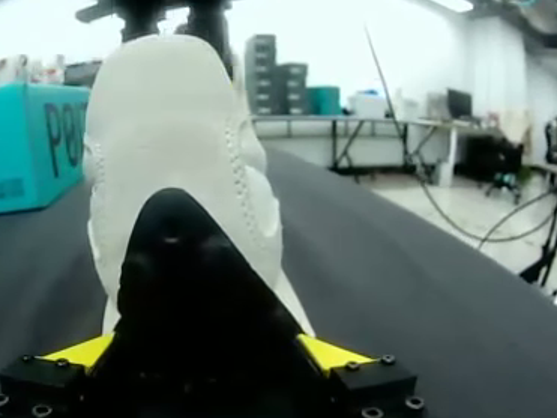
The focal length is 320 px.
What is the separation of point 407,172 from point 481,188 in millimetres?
1073

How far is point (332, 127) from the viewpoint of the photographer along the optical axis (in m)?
3.418

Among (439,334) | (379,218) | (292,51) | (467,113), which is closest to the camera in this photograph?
(439,334)

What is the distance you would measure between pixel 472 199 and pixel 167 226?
147.12 inches

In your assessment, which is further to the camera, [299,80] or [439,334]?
[299,80]

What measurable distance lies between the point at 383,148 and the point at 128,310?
155.61 inches

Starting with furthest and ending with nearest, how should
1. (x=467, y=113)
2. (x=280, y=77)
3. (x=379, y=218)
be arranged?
(x=467, y=113)
(x=280, y=77)
(x=379, y=218)

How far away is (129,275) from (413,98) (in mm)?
4120

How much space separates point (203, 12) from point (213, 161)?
0.397 ft

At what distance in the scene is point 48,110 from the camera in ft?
1.043

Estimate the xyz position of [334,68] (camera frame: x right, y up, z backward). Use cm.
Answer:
(65.0, 148.1, -314.0)

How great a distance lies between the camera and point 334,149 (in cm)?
355.9

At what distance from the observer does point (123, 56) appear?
85 mm

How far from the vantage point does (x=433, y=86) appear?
3606 millimetres

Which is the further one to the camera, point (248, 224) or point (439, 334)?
point (439, 334)

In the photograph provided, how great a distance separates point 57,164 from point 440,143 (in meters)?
4.233

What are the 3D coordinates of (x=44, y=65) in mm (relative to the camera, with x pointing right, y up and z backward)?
(-2247, 1503, -2295)

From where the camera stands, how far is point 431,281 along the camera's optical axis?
0.599 feet

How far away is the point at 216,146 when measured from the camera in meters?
0.090

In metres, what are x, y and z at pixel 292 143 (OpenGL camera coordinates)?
(0.161, 0.708, -3.425)

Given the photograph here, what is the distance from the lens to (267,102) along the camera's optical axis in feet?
8.950

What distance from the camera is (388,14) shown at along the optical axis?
3156mm

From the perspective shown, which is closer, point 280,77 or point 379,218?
point 379,218
